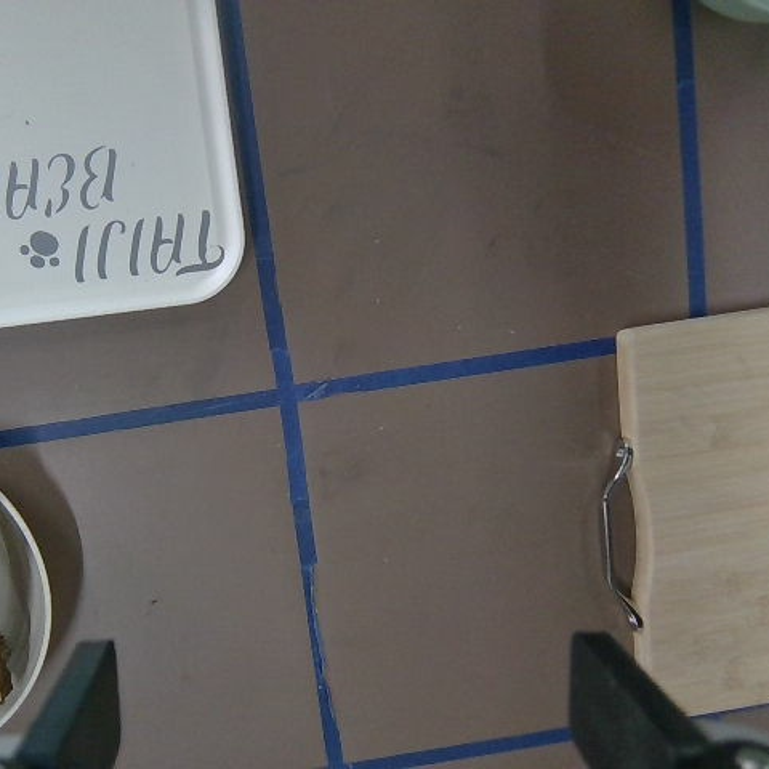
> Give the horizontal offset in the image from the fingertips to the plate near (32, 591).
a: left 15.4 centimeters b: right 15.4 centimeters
a: left 15.4 centimeters
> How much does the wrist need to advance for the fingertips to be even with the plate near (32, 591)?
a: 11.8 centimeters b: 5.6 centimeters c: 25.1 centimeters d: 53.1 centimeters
c: 25.1 centimeters
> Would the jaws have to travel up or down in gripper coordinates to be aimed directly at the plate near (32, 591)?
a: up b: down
b: down
